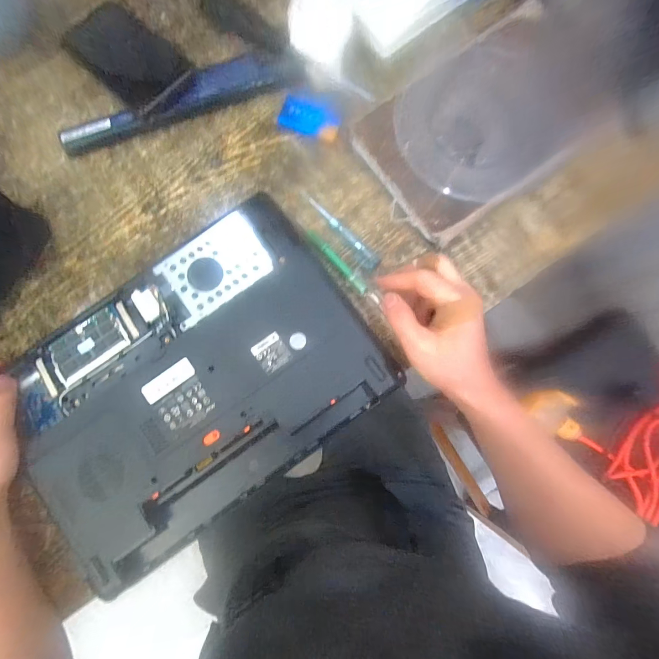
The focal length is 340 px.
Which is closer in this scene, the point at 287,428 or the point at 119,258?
the point at 287,428

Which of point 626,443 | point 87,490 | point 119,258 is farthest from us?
point 626,443

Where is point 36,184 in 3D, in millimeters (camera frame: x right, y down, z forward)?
(-323, -158, 362)

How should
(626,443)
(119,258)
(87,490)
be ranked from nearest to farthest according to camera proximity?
(87,490), (119,258), (626,443)

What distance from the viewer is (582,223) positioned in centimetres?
99.2

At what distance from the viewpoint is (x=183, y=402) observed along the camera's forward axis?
295 mm

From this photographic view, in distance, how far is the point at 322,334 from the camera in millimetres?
312

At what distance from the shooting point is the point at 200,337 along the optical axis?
1.022 ft

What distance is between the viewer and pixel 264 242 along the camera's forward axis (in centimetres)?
33.2

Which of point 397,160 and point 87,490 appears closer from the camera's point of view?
point 87,490

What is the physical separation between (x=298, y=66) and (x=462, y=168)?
0.681 ft

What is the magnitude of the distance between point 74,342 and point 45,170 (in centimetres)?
20.4

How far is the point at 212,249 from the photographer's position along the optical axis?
13.17 inches

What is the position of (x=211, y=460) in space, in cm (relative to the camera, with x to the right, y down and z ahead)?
(-10.9, 12.0, 29.6)

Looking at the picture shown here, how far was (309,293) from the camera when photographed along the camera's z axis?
1.054ft

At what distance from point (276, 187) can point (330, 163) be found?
6.4 centimetres

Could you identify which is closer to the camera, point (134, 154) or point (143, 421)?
point (143, 421)

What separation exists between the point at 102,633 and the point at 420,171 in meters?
0.626

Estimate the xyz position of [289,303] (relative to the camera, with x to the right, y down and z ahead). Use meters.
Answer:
(-0.039, -0.023, 0.319)

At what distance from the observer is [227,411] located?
29.7 centimetres

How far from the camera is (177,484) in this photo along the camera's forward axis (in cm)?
29.0

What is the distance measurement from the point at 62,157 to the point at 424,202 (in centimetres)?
39.5

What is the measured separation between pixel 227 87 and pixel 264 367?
31.7 cm
